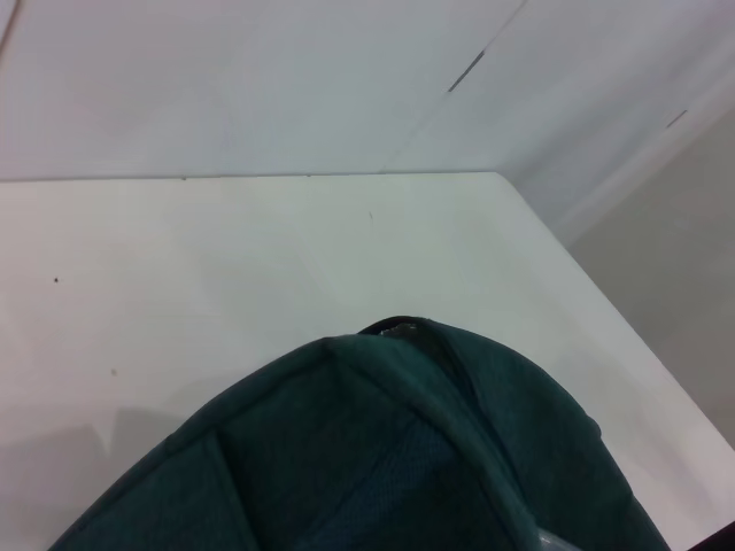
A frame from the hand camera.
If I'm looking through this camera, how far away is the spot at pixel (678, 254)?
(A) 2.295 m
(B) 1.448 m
B
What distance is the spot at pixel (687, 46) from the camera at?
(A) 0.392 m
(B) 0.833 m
B
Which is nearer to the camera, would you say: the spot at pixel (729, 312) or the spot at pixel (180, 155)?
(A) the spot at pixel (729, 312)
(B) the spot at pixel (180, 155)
B
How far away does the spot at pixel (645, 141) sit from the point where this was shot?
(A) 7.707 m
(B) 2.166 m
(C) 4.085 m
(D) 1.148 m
D
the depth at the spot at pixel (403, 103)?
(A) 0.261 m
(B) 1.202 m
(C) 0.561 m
C
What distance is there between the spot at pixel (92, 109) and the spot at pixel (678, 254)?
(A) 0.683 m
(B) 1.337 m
B
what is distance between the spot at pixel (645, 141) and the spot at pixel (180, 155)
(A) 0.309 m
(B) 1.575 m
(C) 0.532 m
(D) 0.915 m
D
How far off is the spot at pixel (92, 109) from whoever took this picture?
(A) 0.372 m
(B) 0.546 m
A
